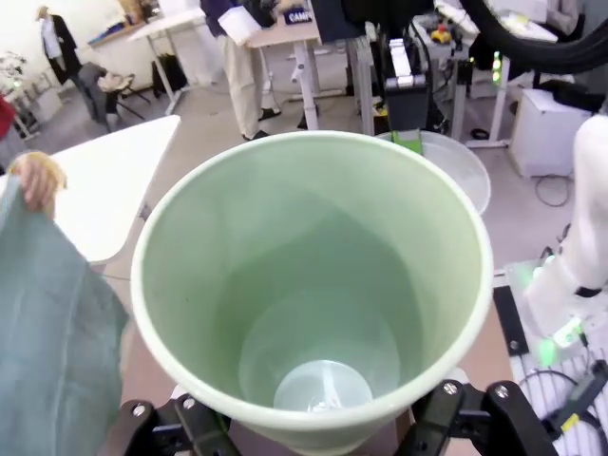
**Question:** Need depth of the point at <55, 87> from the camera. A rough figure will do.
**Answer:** 426 cm, roughly.

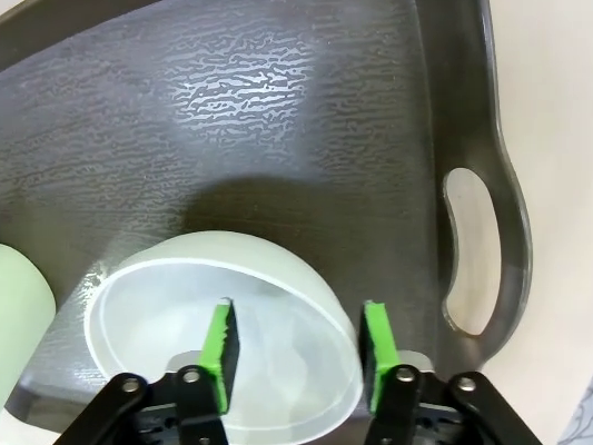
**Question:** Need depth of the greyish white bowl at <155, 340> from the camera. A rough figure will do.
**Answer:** 18 cm, roughly.

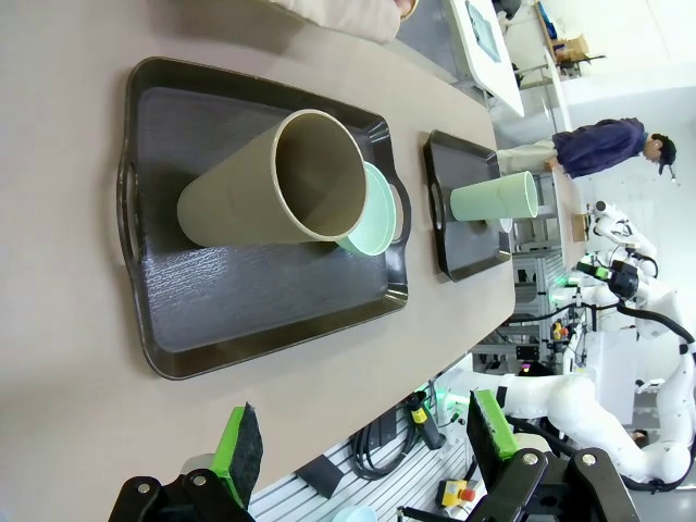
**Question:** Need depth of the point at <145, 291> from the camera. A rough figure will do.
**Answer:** 30 cm, roughly.

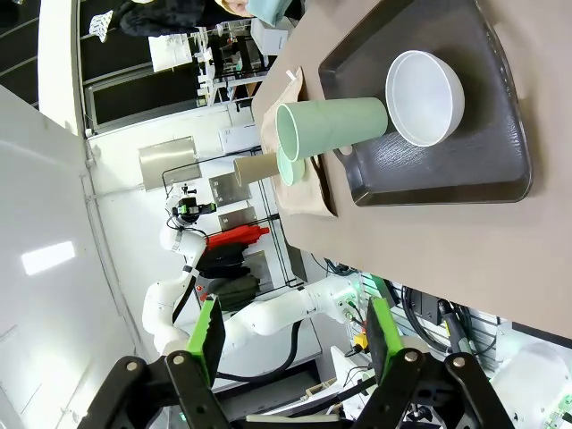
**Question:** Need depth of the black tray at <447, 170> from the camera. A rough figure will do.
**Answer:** 39 cm, roughly.

